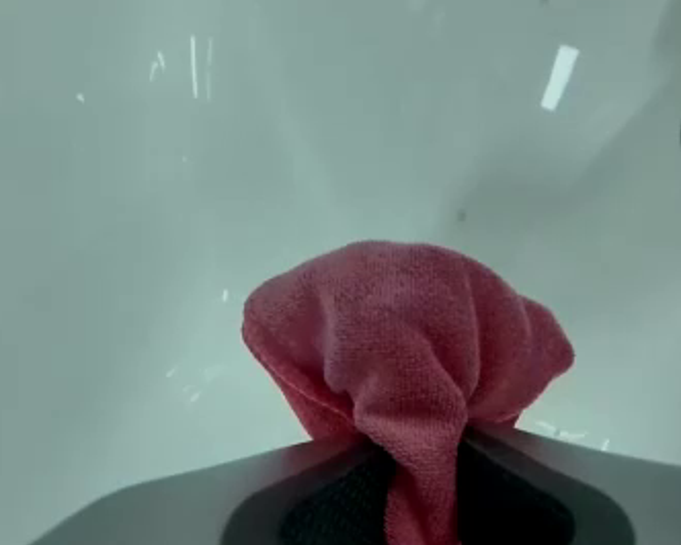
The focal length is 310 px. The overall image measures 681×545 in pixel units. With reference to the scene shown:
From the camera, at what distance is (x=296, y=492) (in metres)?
0.067

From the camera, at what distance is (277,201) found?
283 mm

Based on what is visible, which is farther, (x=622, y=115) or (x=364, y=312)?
(x=622, y=115)

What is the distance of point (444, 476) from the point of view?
8.4 centimetres

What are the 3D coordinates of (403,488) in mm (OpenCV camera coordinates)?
(18, 75, 92)

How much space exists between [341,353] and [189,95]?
0.944 feet

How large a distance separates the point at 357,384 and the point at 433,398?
0.080 ft

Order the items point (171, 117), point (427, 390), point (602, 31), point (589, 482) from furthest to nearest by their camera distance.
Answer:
point (171, 117) → point (602, 31) → point (427, 390) → point (589, 482)

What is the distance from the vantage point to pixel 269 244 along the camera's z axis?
0.940 feet

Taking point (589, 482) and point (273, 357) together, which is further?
point (273, 357)

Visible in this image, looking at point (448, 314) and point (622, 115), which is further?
point (622, 115)

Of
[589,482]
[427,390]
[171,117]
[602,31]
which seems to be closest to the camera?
[589,482]

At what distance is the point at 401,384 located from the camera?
0.285 feet

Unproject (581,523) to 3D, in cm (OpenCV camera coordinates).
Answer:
(4.6, 5.2, 4.0)

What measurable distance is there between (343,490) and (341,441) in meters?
0.021

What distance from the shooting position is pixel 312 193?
27.4cm

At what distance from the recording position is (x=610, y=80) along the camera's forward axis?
161mm

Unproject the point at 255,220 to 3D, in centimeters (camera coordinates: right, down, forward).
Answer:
(-7.9, -4.8, 28.7)

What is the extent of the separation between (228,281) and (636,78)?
1.296 ft

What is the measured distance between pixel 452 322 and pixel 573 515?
2.34 inches

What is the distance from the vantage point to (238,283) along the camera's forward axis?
0.952ft

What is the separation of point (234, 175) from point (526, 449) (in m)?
0.296

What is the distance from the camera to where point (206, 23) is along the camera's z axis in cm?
24.2
